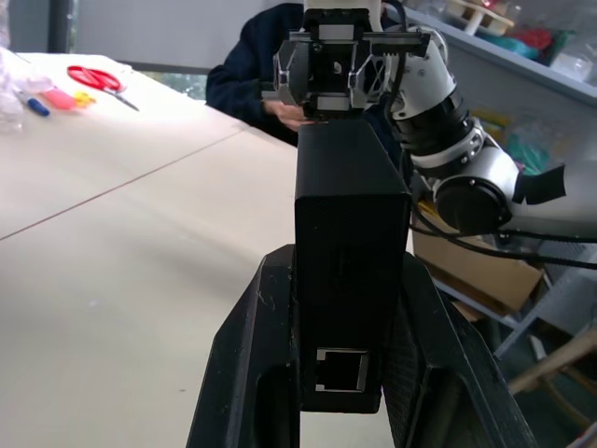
Quick sanity check: the surface at x=324, y=245 more than 3.6 in out from the camera? (Y/N)
Answer: N
Measure the surface at x=211, y=133 to the surface at x=396, y=382, straight line. Report lengths in inches.
Answer: 25 in
camera to the surface at x=438, y=177 distance pls
Report lengths in inches.
Answer: 13 in
I'd like to know the distance between the surface at x=386, y=216 and the surface at x=32, y=81. Report lengths in inches.
Answer: 24 in
From the camera, how far is the surface at x=32, y=81, in inches?
Answer: 19 in
